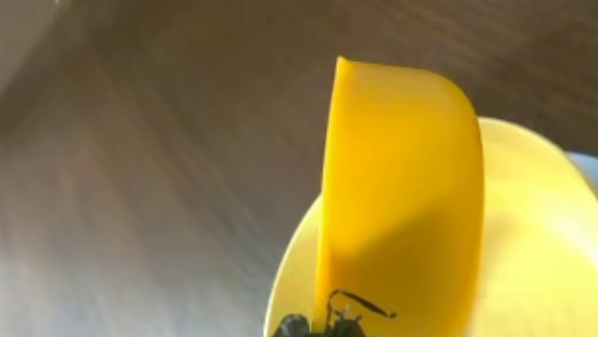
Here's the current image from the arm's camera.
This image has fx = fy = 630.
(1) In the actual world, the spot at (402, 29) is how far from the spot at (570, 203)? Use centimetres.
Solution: 20.5 centimetres
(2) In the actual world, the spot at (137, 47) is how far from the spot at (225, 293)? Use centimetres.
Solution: 33.4 centimetres
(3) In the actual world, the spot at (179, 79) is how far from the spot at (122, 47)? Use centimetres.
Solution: 15.3 centimetres
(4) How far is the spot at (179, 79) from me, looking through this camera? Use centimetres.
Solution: 52.9 centimetres
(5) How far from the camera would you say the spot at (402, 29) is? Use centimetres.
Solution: 35.9 centimetres
